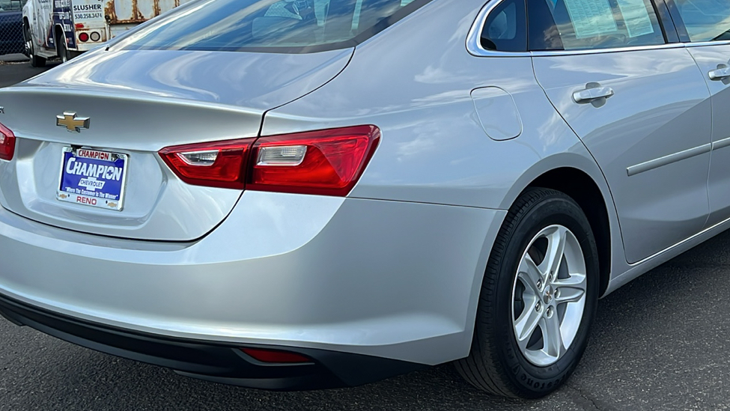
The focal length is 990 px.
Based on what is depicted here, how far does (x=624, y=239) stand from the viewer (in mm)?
3625

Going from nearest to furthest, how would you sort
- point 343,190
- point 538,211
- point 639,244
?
point 343,190 < point 538,211 < point 639,244

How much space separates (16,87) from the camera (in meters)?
3.23

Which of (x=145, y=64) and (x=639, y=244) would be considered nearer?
(x=145, y=64)

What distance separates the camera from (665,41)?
3.98m

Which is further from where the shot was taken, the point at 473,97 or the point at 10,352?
the point at 10,352

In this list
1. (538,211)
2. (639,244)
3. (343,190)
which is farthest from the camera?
(639,244)

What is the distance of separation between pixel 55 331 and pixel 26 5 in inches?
634

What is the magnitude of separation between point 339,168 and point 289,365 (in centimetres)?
55

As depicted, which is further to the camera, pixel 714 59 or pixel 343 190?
pixel 714 59

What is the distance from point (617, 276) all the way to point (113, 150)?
190 cm

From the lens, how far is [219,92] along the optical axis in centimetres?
275

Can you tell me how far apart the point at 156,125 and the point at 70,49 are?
1274 centimetres

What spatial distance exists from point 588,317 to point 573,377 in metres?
0.22

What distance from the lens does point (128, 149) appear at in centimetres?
280

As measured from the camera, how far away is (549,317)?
11.0 ft

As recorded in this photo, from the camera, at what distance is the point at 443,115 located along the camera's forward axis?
2889mm

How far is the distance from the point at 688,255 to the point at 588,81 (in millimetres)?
1807

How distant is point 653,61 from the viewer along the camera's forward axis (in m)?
3.81

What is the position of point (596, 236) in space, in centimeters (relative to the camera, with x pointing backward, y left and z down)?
(-358, -84, 11)

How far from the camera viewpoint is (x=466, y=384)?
350 centimetres

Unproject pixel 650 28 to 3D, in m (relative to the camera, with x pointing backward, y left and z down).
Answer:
(-3.94, -1.16, -0.72)

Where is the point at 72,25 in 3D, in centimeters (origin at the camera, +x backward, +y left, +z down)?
(-1436, 423, -260)
